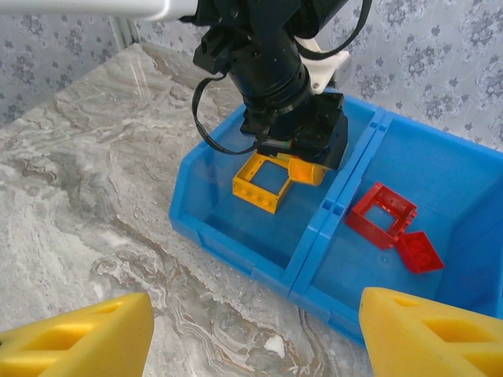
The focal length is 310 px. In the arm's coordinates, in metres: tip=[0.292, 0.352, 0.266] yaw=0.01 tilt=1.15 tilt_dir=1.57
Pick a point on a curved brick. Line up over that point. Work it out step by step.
Curved brick: at (308, 170)
Where the gripper would land: below the image
Offset right in the image: about 0.063 m
Offset up in the image: about 0.199 m
Image right, in the arm's axes = (cos(yaw), sin(yaw)) = (cos(0.01), sin(0.01)) = (1.000, 0.010)
Image up, in the arm's axes = (-sin(yaw), cos(yaw)) = (-0.010, 1.000)
Move = offset right * image right + offset up * image up = 0.063 * (1.000, 0.010) + 0.199 * (-0.010, 1.000) = (0.061, 0.200) m
Target = tip + move = (0.292, 0.352) + (0.061, 0.200) = (0.353, 0.552) m
Length of the move = sqrt(0.061^2 + 0.200^2) = 0.209 m
Lined up before the move (within 0.02 m)? 0.209 >= 0.02, so no
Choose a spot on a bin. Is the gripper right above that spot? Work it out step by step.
Bin: at (236, 251)
Where the gripper would land: below the image
Offset right in the image: about -0.015 m
Offset up in the image: about 0.121 m
Image right, in the arm's axes = (cos(yaw), sin(yaw)) = (cos(0.01), sin(0.01)) = (1.000, 0.010)
Image up, in the arm's axes = (-sin(yaw), cos(yaw)) = (-0.010, 1.000)
Move = offset right * image right + offset up * image up = -0.015 * (1.000, 0.010) + 0.121 * (-0.010, 1.000) = (-0.016, 0.121) m
Target = tip + move = (0.292, 0.352) + (-0.016, 0.121) = (0.276, 0.473) m
Length of the move = sqrt((-0.016)^2 + 0.121^2) = 0.122 m
Lined up (within 0.02 m)? 0.122 >= 0.02, so no
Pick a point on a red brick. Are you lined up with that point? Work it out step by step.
Red brick: at (418, 251)
Where the gripper would land: below the image
Offset right in the image: about 0.193 m
Offset up in the image: about 0.138 m
Image right, in the arm's axes = (cos(yaw), sin(yaw)) = (cos(0.01), sin(0.01)) = (1.000, 0.010)
Image up, in the arm's axes = (-sin(yaw), cos(yaw)) = (-0.010, 1.000)
Move = offset right * image right + offset up * image up = 0.193 * (1.000, 0.010) + 0.138 * (-0.010, 1.000) = (0.192, 0.140) m
Target = tip + move = (0.292, 0.352) + (0.192, 0.140) = (0.484, 0.492) m
Length of the move = sqrt(0.192^2 + 0.140^2) = 0.238 m
Lined up (within 0.02 m)? 0.238 >= 0.02, so no
